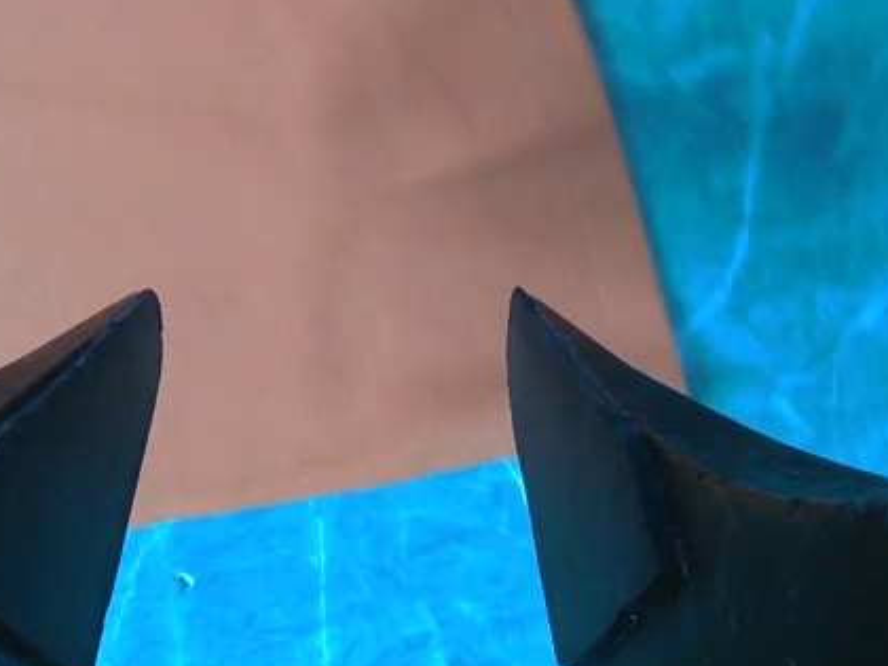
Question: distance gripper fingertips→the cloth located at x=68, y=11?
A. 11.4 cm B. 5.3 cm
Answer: A

